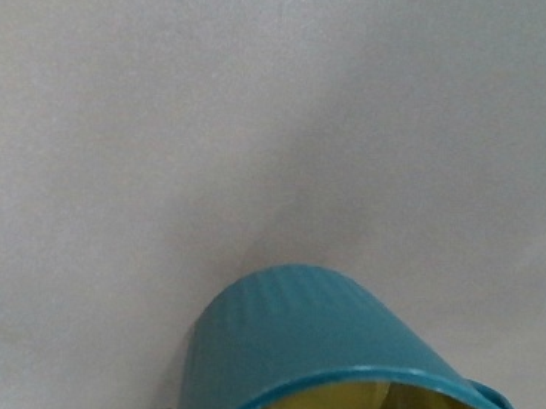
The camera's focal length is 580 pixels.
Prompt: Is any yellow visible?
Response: Yes, some yellow.

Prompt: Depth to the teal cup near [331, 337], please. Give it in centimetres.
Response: 13.0 cm

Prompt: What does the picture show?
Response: A teal cup with a yellow inside is partly in view at the bottom, against a plain greyish surface.

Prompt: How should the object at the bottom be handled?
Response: Grip its outer wall gently and keep it steady while lifting.

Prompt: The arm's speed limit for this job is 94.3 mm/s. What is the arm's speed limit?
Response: The arm's speed limit is 94.3 mm/s.

